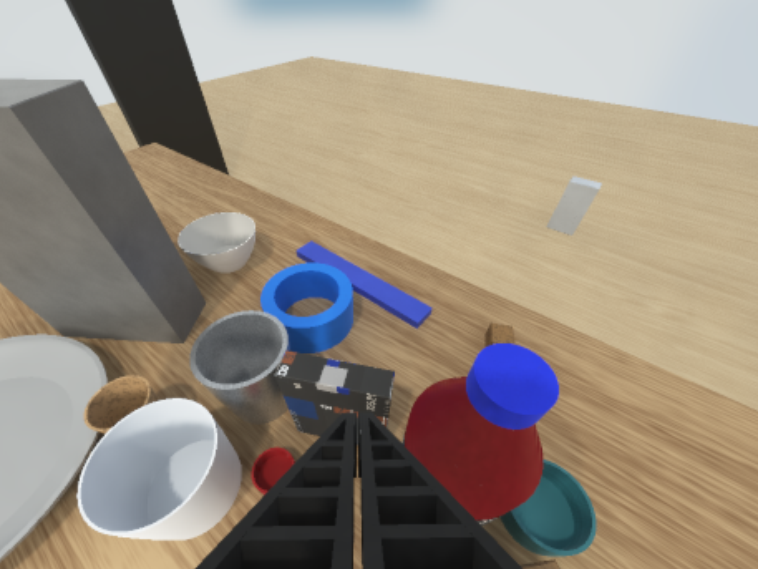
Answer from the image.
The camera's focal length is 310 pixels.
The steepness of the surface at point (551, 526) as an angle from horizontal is 0°.
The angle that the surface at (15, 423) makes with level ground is 0°.
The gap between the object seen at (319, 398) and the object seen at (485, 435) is 1.9 cm.
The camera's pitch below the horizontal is 44°.
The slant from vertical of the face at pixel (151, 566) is 90°.
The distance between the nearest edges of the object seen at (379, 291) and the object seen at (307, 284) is 1.9 cm.
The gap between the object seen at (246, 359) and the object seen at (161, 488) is 1.2 cm.
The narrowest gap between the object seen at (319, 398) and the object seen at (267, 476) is 2.2 cm.
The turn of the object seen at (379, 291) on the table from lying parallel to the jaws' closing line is 41°.
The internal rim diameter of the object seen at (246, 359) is 7.2 cm.
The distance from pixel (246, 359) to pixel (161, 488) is 12.7 cm.
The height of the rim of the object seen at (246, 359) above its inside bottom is 7.9 cm.
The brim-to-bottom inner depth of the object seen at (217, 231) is 4.5 cm.
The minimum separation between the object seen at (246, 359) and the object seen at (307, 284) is 2.0 cm.
